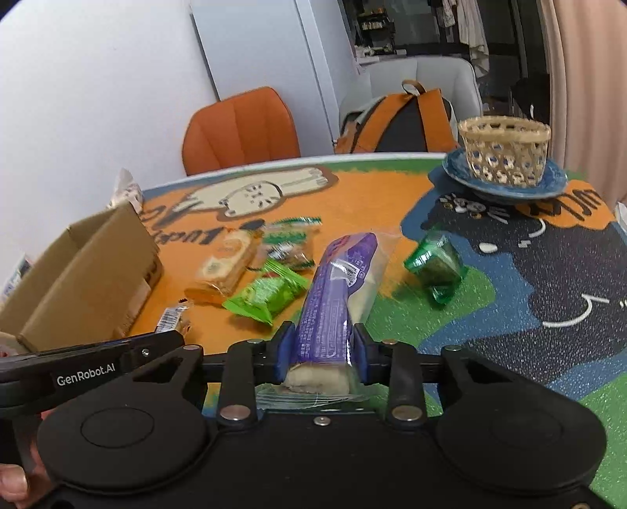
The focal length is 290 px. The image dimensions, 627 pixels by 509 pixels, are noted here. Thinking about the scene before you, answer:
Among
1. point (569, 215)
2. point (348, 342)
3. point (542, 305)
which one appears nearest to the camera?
point (348, 342)

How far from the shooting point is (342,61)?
107.6cm

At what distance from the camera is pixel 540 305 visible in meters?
0.175

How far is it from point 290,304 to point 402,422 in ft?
0.631

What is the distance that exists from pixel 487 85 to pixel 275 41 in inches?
97.42

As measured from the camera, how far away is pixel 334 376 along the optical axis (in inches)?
4.66

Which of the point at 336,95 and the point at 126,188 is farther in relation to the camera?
the point at 336,95

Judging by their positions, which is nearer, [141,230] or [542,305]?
[542,305]

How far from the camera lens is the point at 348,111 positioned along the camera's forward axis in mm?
859

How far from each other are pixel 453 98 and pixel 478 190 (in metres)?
0.553

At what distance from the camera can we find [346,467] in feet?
0.138

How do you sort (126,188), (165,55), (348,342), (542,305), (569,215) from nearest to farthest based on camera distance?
(348,342) → (542,305) → (569,215) → (126,188) → (165,55)

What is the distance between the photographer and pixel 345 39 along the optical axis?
1122 mm

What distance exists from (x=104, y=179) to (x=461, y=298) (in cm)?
105.6

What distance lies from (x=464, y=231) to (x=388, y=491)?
0.272 metres

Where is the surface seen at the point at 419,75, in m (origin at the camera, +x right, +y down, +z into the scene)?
(0.299, -0.559, 0.732)

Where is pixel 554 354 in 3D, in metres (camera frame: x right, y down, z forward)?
(0.156, 0.065, 0.142)

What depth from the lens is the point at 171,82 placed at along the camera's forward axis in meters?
0.926

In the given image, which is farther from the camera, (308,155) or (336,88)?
(308,155)

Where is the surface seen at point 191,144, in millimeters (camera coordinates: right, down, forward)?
(-531, -463, 1042)

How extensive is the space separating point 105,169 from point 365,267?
1.014 metres

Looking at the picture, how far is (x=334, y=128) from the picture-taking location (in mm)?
1090

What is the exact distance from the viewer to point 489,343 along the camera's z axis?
6.59 inches
